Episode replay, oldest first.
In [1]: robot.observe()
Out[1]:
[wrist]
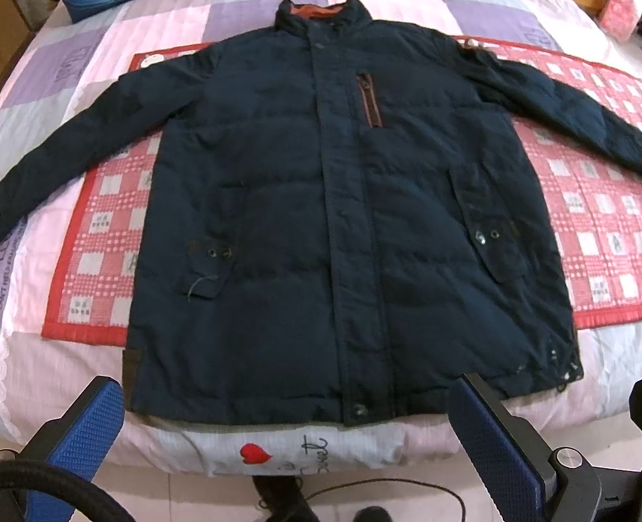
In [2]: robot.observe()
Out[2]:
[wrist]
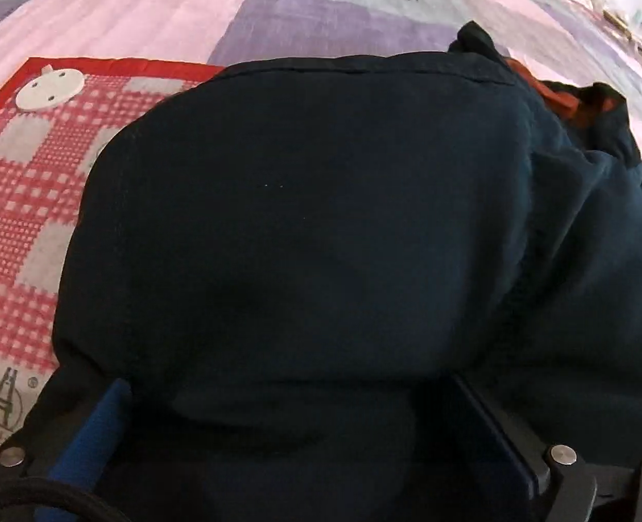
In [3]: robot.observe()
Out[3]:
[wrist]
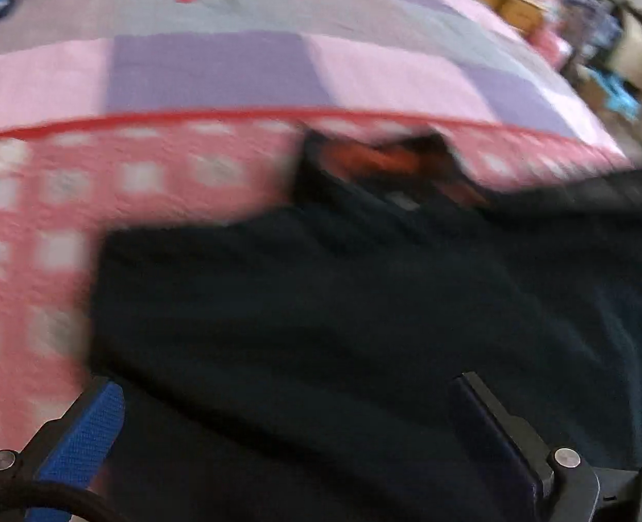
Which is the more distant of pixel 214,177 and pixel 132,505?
pixel 214,177
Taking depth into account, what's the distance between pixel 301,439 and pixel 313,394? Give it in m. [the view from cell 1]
0.057
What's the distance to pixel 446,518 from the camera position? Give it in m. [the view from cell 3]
0.183
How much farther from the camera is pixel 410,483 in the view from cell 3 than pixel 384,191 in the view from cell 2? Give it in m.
0.094
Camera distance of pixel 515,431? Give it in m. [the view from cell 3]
0.071
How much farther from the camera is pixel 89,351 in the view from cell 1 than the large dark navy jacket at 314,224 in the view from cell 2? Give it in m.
0.248
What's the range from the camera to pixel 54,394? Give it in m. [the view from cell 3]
0.180
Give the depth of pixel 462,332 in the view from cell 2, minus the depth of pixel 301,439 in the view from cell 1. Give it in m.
-0.224
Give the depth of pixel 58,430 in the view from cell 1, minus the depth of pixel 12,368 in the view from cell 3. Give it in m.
-0.114
